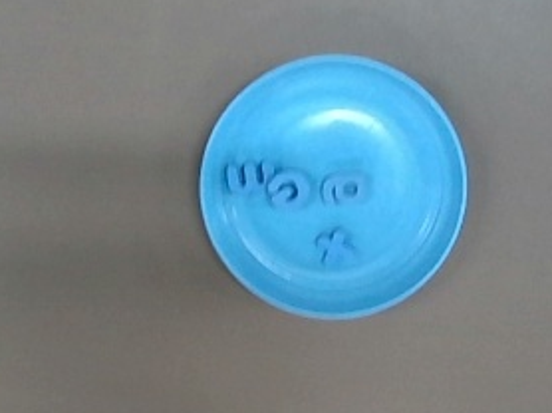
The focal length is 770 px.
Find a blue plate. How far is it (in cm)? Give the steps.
Position in the image: (336, 161)
Edge pixels: (201, 187), (465, 187)
Size in the image = 465 - 201 = 264 px
Real size: about 19.7 cm
Distance = focal length * real size / size in the image = 770 * 19.7 / 264 = 57.5 cm
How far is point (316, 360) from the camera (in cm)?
61.8
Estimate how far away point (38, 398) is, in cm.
63.5
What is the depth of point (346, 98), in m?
0.580
